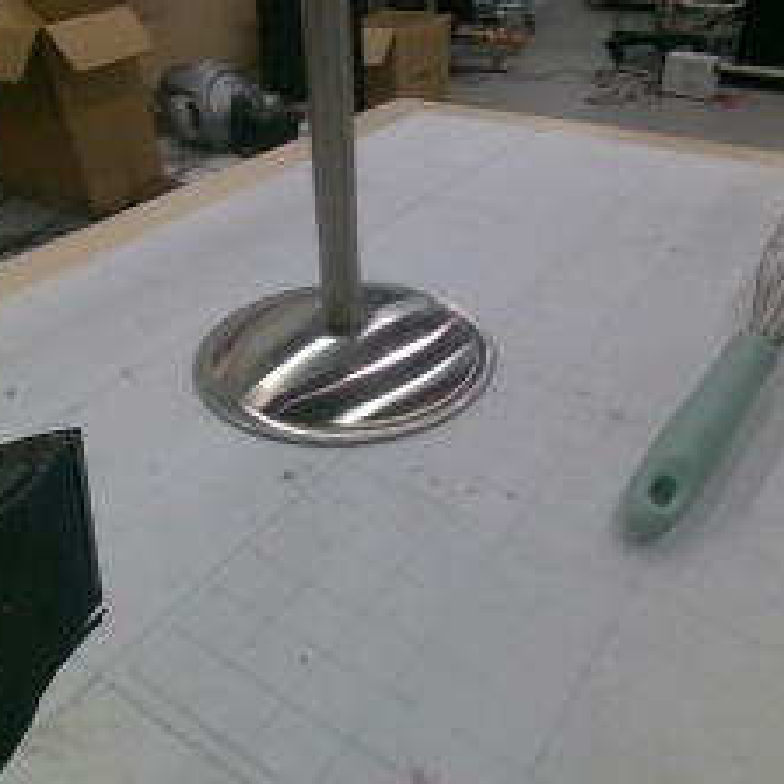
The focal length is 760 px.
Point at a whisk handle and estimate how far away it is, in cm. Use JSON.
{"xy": [694, 442], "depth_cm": 28.2}
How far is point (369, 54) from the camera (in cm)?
240.0
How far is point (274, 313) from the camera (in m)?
0.397
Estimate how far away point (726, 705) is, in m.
0.218
